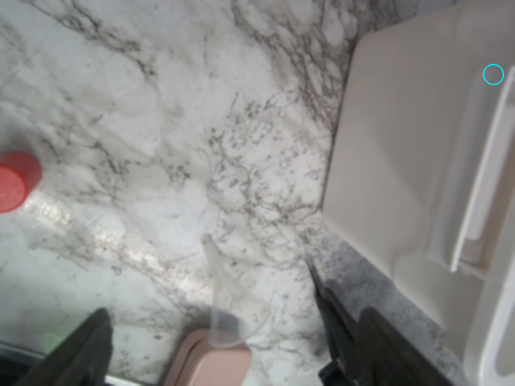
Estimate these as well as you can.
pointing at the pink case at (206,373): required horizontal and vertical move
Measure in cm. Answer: 2 cm to the left / 18 cm down
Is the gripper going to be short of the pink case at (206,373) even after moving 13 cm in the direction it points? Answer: Nope
